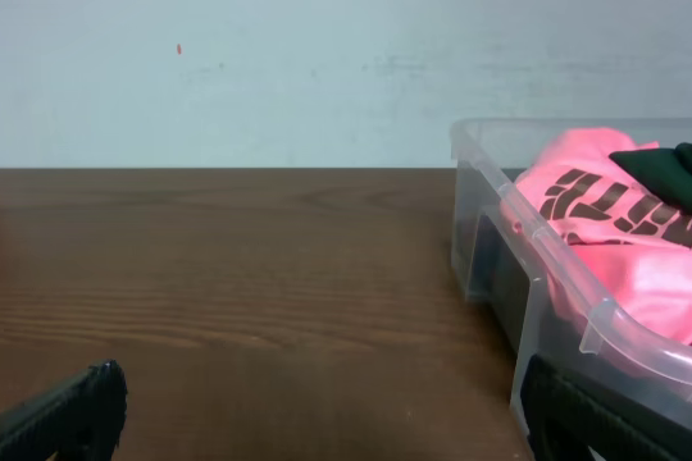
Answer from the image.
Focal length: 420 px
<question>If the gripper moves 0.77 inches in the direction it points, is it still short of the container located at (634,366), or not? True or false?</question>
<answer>True.</answer>
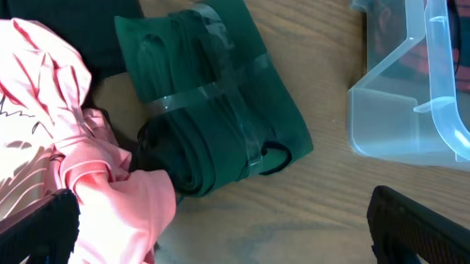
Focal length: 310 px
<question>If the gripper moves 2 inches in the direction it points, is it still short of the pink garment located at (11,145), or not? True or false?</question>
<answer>True.</answer>
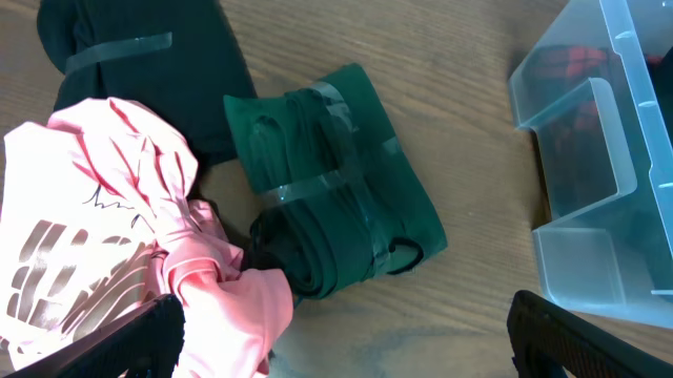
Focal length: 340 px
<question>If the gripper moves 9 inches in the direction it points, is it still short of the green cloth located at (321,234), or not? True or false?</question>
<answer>False.</answer>
